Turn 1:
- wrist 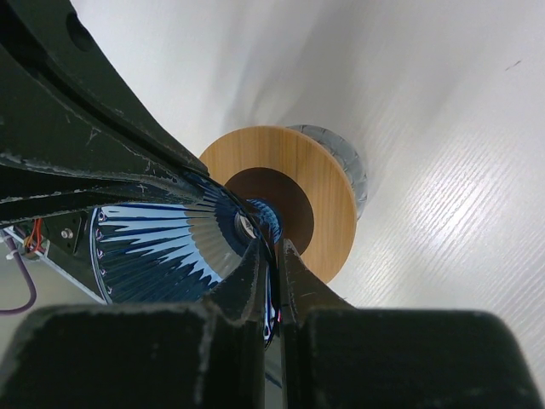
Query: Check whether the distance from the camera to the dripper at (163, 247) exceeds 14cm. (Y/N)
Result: Y.
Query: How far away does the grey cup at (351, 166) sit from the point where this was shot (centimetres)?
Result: 26.9cm.
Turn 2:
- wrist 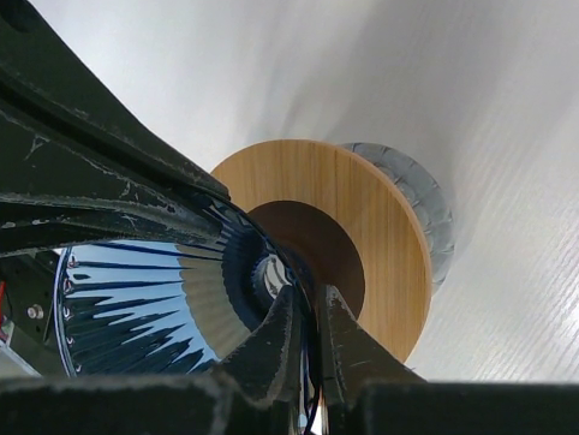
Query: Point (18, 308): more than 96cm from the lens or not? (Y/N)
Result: N.
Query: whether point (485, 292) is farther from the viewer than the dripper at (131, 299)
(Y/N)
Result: Y.
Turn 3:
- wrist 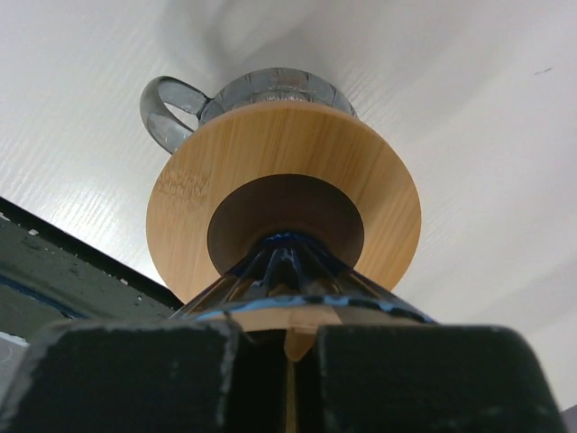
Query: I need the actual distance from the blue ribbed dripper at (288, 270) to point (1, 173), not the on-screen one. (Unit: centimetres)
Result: 24.0cm.
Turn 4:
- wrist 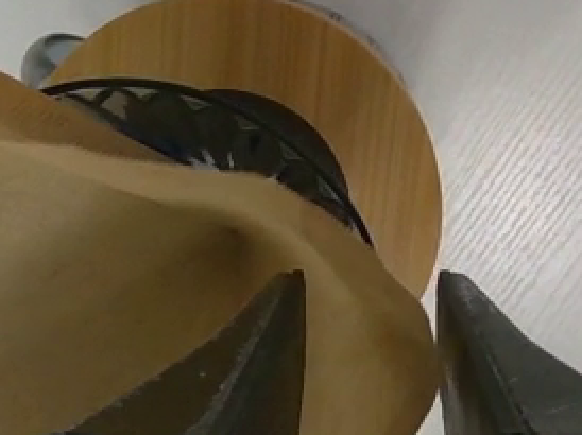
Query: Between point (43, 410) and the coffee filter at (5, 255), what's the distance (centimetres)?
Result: 3.5cm.
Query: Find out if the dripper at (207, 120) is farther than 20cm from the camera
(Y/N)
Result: N.
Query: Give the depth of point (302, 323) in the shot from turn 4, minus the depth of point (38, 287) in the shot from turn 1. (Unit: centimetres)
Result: -36.4cm.
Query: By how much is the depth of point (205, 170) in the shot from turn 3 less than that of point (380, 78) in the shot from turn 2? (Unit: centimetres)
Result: 14.3cm.
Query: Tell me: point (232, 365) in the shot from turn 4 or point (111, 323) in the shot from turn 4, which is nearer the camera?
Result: Point (232, 365) in the shot from turn 4.
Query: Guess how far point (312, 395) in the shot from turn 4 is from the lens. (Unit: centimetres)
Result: 14.9cm.
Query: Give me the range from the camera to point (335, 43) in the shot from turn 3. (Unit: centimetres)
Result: 20.8cm.
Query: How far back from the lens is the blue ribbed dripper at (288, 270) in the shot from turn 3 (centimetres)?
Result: 11.6cm.
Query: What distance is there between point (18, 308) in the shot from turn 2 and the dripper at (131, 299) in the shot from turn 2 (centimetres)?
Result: 34.9cm.
